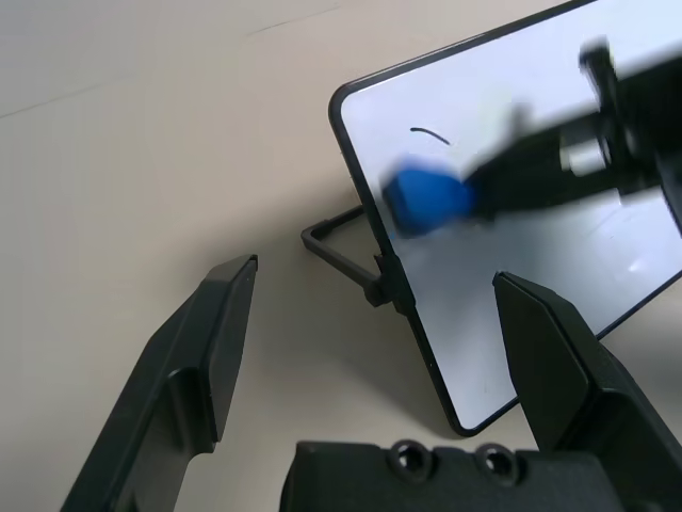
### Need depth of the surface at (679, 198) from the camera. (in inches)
6.9 inches.

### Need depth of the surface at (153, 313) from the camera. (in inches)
11.3 inches.

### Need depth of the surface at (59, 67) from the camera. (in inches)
15.9 inches.

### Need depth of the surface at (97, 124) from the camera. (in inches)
14.5 inches.

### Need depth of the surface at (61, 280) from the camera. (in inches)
11.7 inches.

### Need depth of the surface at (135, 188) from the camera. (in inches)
13.2 inches.

